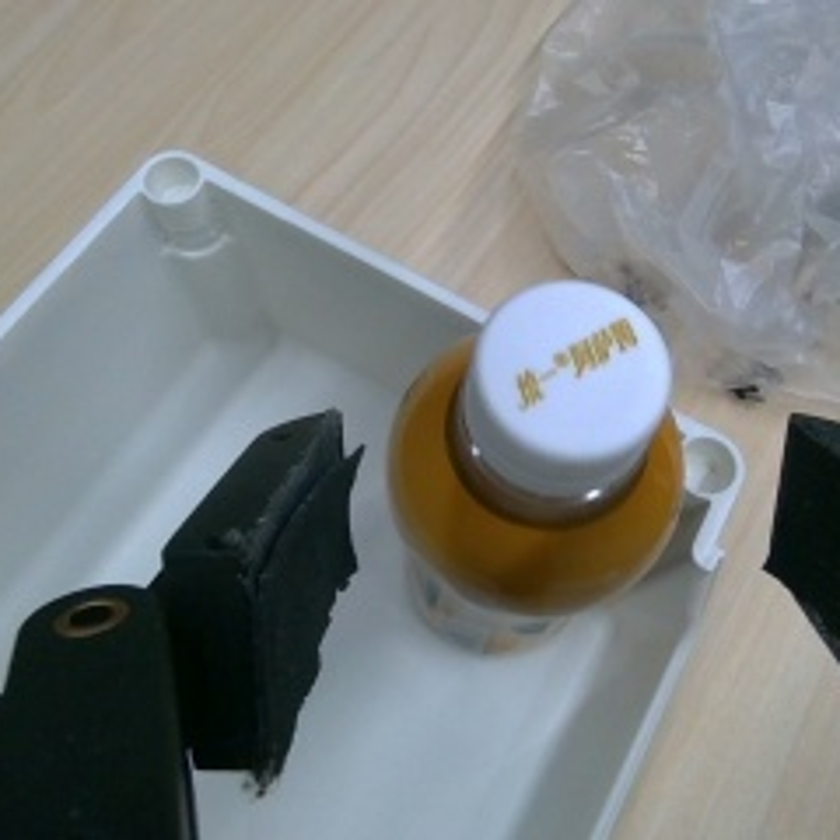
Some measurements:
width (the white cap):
1.1 inches.
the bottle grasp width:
2.2 inches.
